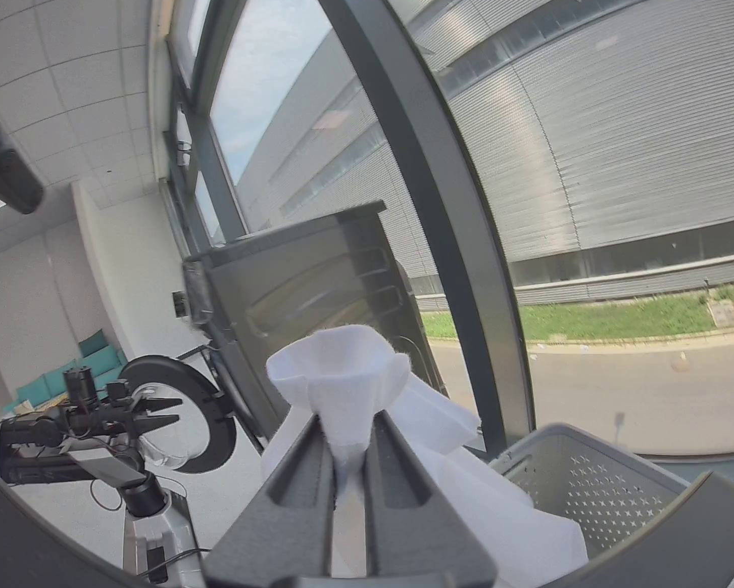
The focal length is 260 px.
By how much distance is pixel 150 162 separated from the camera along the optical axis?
2708mm

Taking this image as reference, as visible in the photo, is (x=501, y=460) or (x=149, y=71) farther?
(x=149, y=71)

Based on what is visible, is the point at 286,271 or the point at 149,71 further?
the point at 149,71

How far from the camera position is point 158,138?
7.647 feet

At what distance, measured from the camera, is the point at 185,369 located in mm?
681

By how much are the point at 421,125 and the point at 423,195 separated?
131 millimetres

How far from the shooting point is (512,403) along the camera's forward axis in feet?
1.835

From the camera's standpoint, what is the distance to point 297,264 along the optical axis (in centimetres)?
40.5

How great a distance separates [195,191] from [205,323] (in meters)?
3.102

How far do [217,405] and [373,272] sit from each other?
0.645 metres

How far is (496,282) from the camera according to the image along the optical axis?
1.701ft

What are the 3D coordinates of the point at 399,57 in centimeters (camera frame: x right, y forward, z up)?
(7.3, 39.9, 46.5)

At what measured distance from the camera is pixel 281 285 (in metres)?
0.386

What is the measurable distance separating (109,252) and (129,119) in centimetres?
226.5

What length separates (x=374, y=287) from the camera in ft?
1.661

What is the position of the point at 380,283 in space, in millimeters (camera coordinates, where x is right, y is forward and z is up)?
(26, 516, 21)

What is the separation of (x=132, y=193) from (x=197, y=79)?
3.392m

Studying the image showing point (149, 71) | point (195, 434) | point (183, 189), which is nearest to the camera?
point (195, 434)

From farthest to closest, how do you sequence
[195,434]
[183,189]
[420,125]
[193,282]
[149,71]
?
[183,189] → [149,71] → [195,434] → [420,125] → [193,282]

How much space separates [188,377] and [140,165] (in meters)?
3.801

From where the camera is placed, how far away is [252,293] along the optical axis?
35.5 centimetres

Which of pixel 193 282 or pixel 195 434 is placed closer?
pixel 193 282

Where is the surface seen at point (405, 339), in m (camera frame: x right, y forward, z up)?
(0.081, 0.556, -0.097)
